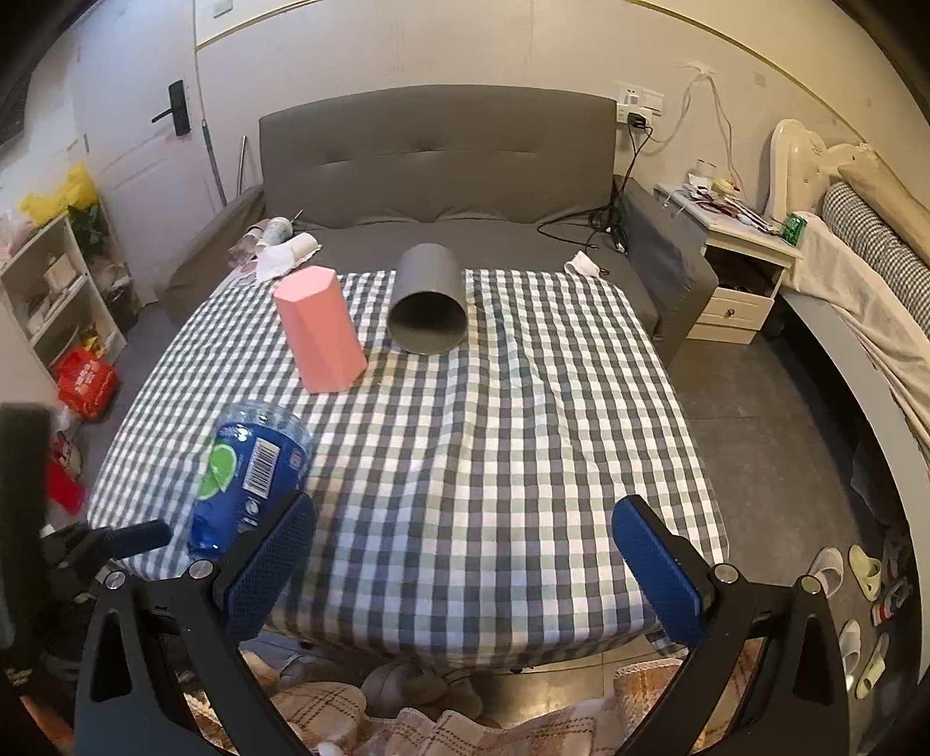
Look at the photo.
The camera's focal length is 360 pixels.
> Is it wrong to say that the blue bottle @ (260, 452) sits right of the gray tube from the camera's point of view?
yes
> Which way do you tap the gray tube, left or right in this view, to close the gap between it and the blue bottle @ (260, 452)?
left
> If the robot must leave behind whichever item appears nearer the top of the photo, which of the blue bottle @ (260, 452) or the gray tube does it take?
the blue bottle
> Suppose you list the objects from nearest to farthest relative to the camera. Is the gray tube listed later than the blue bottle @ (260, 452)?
yes
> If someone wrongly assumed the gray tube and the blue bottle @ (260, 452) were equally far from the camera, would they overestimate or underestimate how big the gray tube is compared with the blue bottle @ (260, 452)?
underestimate
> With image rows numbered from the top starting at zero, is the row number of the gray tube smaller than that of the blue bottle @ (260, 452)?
yes
